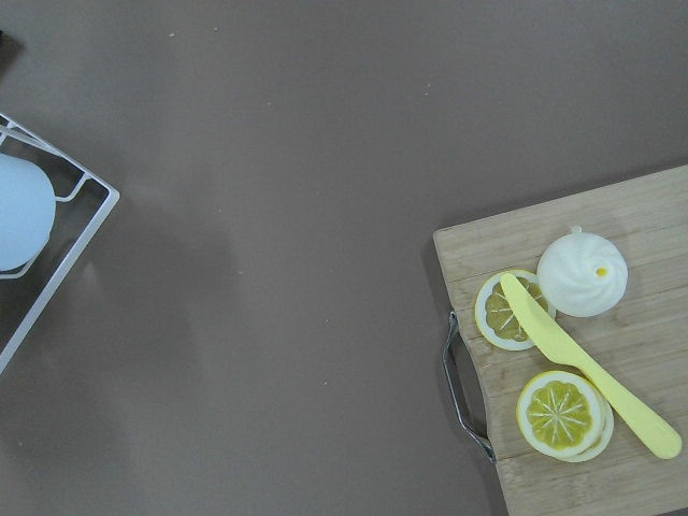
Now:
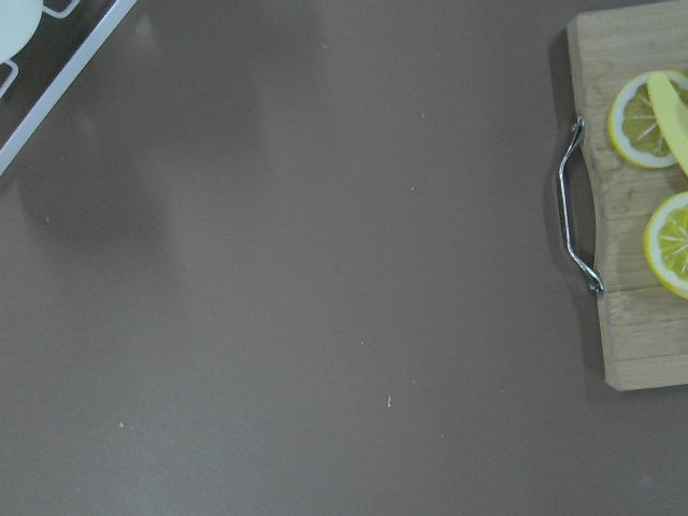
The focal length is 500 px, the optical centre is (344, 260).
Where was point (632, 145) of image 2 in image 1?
[497, 334]
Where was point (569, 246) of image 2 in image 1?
[462, 422]
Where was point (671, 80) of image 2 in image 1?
[519, 277]
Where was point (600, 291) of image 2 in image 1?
[494, 460]
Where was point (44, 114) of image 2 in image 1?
[11, 355]
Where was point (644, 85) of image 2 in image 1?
[498, 284]
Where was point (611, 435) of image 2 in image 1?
out of view
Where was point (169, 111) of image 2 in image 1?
[114, 341]
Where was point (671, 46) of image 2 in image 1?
[516, 248]
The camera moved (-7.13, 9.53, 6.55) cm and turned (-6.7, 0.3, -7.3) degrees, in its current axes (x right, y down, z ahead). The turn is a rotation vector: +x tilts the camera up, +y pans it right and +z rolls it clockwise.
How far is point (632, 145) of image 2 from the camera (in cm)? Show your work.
In image 1: (497, 334)
Lens distortion: small
With the camera's turn undone = (497, 334) rotated by (6.7, -0.3, 7.3) degrees = (485, 293)
Disparity in y = 293 − 145 = 148 px
Pixels from centre = 293 − 260 = 33 px
Depth = (focal length × move down − pixels from centre × move ahead) ÷ disparity = (500 × 9.53 − 33 × 6.55) ÷ 148 = (4765 − 216.15) ÷ 148 = 4548.85 ÷ 148 = 30.7 cm
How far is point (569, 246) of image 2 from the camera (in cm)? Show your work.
In image 1: (462, 422)
Lens distortion: small
With the camera's turn undone = (462, 422) rotated by (6.7, -0.3, 7.3) degrees = (438, 372)
Disparity in x = 438 − 569 = -131 px
Pixels from centre = 438 − 344 = 94 px
Depth = (focal length × move right − pixels from centre × move ahead) ÷ disparity = (500 × (-7.13) − 94 × 6.55) ÷ (-131) = (-3565 − 615.7) ÷ (-131) = -4180.7 ÷ (-131) = 31.9 cm
